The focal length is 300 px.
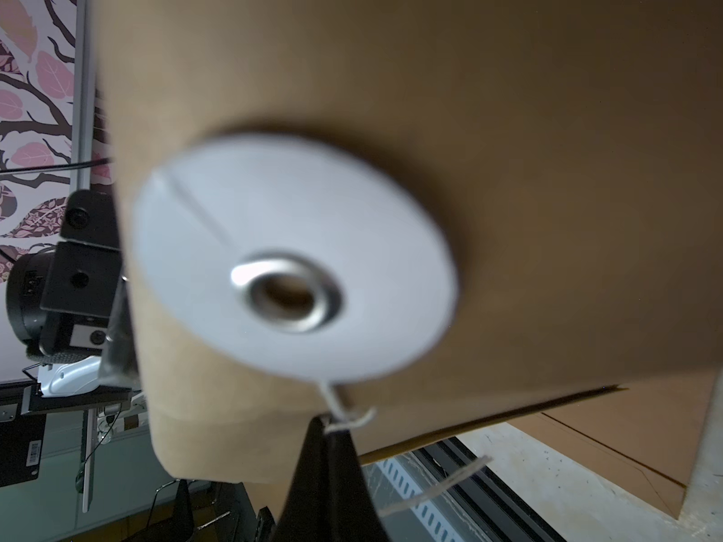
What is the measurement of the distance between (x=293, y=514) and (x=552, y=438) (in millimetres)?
368

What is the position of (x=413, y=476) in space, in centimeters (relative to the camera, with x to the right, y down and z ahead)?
(7.0, 27.2, 45.3)

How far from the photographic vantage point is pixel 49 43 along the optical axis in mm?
440

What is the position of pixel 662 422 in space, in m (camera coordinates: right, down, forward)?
(0.247, 0.116, 0.290)

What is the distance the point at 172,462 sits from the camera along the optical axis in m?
0.105

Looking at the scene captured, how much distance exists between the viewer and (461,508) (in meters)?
0.405

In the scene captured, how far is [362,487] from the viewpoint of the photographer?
6.8 centimetres

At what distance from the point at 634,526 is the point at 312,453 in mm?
368

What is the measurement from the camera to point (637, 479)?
29.9 cm

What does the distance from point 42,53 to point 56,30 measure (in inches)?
1.74

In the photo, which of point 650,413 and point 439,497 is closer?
point 650,413

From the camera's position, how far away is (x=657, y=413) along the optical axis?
0.958 feet

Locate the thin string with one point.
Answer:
(337, 403)

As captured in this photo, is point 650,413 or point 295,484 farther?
point 650,413

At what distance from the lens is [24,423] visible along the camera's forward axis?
0.637 metres

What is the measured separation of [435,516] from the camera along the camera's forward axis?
427 mm

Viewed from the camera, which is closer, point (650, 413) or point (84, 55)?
point (650, 413)

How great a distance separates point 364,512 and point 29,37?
0.772m

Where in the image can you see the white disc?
[291,263]
